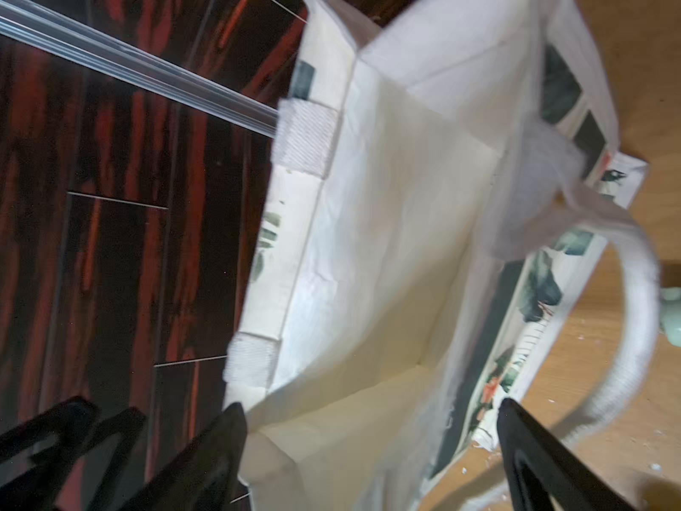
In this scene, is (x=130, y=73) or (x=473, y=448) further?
(x=130, y=73)

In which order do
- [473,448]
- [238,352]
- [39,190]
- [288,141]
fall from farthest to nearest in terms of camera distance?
[39,190]
[473,448]
[238,352]
[288,141]

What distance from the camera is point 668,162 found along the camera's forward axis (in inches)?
8.11

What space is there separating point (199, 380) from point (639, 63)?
25.88 inches

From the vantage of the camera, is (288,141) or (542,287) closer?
(288,141)

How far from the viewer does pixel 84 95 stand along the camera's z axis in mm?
435

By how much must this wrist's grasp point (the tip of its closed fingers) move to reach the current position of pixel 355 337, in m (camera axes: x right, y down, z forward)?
(0.007, 0.017, 0.160)

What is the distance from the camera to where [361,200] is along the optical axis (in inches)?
7.93

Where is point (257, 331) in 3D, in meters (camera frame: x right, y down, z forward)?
(-0.059, 0.051, 0.211)

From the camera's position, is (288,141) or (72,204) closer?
(288,141)

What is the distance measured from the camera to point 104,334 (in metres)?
0.434

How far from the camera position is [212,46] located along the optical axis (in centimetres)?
43.3

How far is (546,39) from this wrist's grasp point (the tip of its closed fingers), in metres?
0.138

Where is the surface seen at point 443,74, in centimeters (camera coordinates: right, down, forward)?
(4.8, -7.8, 12.9)

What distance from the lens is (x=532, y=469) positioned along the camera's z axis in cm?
7.7

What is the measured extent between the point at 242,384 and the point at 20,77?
495mm

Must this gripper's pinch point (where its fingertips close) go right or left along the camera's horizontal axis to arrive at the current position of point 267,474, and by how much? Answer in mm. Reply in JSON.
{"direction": "left", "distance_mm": 52}

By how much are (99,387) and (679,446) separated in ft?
2.070

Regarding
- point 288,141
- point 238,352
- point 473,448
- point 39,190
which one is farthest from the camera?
point 39,190

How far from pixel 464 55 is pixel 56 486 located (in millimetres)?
249

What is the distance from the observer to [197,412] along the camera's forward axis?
1.616ft

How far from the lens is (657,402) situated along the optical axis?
0.201 m

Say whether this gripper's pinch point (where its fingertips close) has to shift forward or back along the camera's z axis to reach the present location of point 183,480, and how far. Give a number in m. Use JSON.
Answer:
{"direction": "back", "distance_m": 0.024}

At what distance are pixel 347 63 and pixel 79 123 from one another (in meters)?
0.469

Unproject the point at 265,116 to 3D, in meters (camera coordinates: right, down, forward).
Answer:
(-0.141, -0.250, 0.560)

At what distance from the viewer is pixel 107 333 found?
1.430 ft

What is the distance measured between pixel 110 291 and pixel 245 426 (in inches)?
17.63
